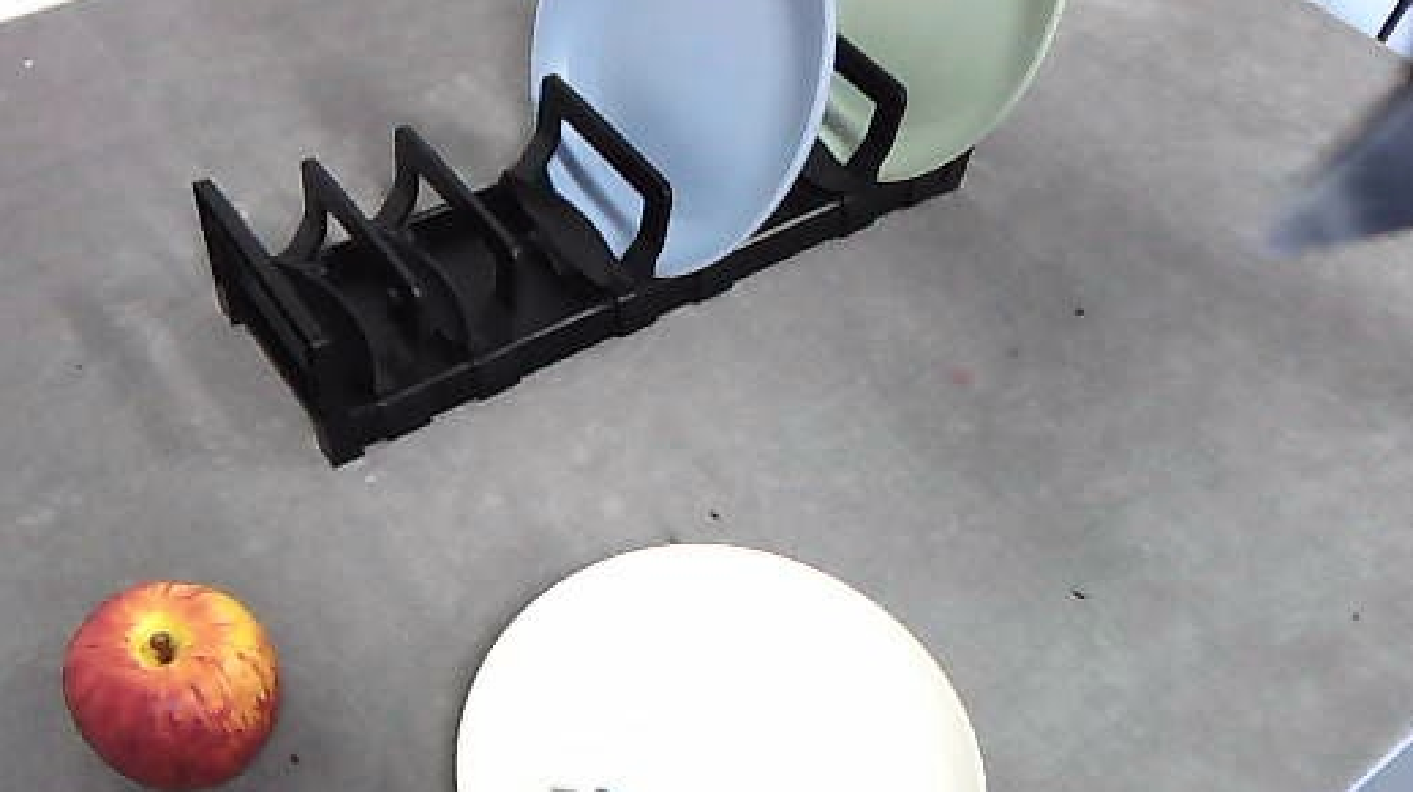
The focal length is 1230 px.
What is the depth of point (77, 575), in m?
0.528
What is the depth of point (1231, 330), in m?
0.653
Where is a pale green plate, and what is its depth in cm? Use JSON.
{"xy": [951, 6], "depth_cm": 63.2}
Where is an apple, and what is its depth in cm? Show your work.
Location: (170, 662)
Endpoints: (171, 583), (171, 790)
Size in the image = 790 - 583 = 207 px
Real size ≈ 7.6 cm
Distance from the camera = focal length · real size / size in the image = 1230 · 7.6 / 207 = 45.2 cm
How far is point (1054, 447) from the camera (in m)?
0.602
